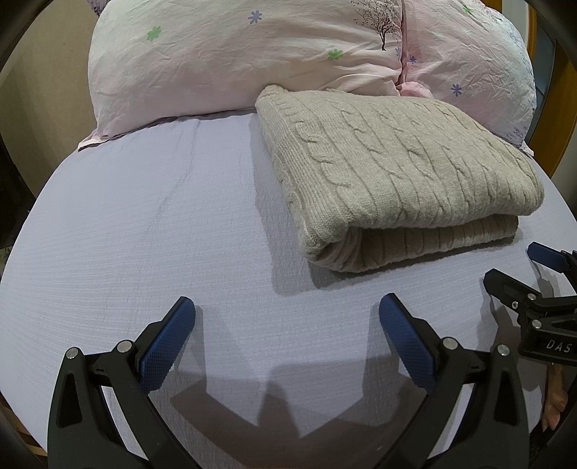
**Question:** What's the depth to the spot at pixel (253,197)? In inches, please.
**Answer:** 6.3 in

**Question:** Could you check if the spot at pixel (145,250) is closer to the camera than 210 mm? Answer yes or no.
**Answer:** Yes

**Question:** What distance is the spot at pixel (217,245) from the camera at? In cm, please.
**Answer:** 13.5 cm

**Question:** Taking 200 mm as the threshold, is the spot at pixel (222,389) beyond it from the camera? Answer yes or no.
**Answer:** No

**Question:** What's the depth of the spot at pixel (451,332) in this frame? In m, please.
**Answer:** 0.100 m

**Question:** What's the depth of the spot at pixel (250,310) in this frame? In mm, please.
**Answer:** 113 mm

